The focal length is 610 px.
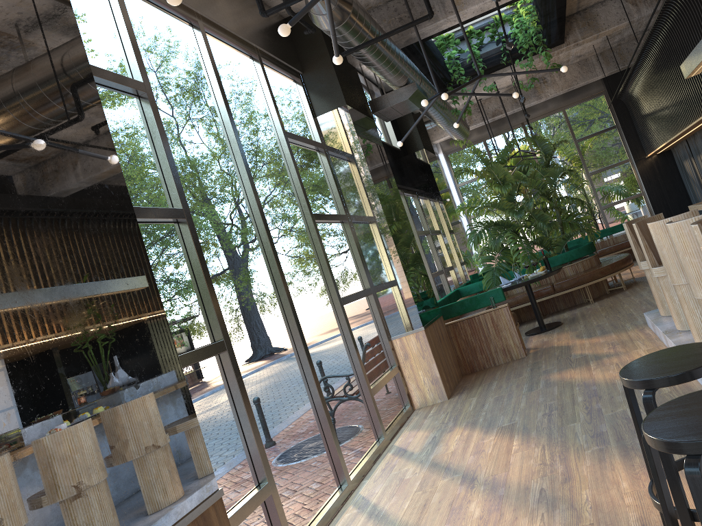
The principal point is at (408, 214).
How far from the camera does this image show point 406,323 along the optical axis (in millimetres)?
6337

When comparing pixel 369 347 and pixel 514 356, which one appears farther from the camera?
pixel 514 356

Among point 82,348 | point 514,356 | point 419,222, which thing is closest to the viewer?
point 82,348

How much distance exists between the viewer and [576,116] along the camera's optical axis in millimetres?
13939

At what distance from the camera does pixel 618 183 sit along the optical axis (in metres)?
13.7

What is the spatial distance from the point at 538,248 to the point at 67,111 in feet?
41.1

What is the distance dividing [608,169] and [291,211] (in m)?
10.2

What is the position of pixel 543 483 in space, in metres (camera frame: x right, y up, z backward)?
(0.75, -1.50, -3.40)

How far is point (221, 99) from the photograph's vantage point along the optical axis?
464 centimetres

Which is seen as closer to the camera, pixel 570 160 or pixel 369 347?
pixel 369 347

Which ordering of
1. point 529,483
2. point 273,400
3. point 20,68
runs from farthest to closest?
point 273,400 → point 529,483 → point 20,68

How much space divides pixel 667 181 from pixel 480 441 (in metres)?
10.4

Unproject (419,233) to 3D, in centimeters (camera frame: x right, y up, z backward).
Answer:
(16, -29, -950)

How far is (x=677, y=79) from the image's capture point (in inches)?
350

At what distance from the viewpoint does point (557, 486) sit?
10.8 feet

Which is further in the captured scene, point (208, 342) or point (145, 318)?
point (208, 342)

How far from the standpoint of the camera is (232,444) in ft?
11.1

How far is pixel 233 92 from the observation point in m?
4.99

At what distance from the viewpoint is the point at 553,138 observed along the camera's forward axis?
14052 millimetres

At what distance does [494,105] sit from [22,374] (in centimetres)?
1242

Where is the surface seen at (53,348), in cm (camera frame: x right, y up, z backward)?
(-114, -43, -196)

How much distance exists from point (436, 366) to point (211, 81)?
3.52 metres

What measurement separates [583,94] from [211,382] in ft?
39.9
